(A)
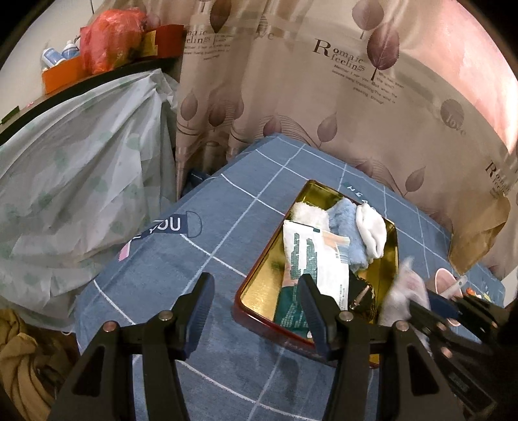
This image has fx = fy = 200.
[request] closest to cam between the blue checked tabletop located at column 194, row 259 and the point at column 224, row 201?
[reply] The blue checked tabletop located at column 194, row 259.
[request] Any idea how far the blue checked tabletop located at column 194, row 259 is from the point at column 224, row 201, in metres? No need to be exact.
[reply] 0.11 m.
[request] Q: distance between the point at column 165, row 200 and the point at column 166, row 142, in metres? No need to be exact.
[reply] 0.25 m.
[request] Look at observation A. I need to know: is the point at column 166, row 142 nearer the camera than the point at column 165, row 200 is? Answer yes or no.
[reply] Yes.
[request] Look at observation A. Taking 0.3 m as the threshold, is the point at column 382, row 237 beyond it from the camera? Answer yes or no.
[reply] No.
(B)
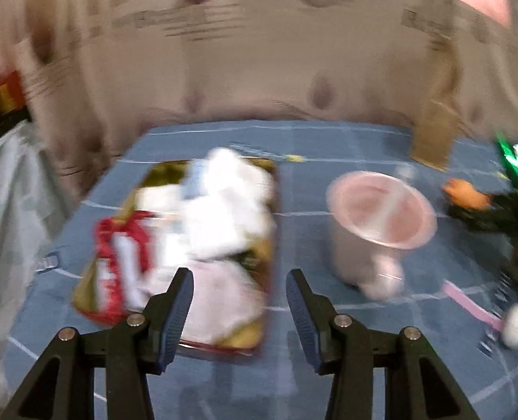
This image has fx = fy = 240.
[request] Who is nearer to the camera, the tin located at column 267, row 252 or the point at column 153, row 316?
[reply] The point at column 153, row 316.
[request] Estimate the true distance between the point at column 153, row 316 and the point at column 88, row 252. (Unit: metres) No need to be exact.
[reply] 0.27 m.
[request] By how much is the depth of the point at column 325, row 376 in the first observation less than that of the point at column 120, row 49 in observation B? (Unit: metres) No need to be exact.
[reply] 0.23 m.
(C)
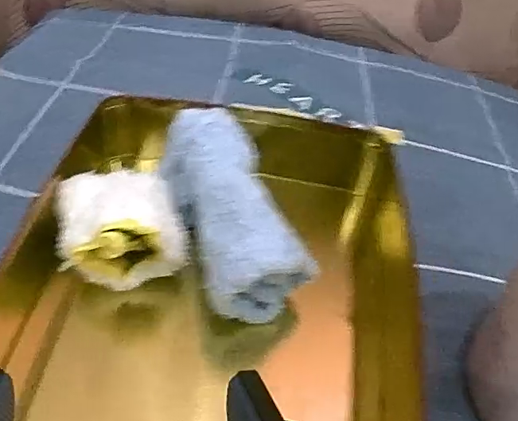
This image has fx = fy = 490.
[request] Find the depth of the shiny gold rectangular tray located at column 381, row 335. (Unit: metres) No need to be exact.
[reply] 0.22 m.
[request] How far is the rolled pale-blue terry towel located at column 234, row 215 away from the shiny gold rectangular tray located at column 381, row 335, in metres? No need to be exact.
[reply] 0.09 m.
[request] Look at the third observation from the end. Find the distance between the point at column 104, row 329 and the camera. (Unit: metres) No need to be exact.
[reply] 0.06 m.
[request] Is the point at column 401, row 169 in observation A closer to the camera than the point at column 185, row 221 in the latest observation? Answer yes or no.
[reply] No.
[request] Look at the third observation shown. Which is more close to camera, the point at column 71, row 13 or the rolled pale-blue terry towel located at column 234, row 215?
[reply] The rolled pale-blue terry towel located at column 234, row 215.
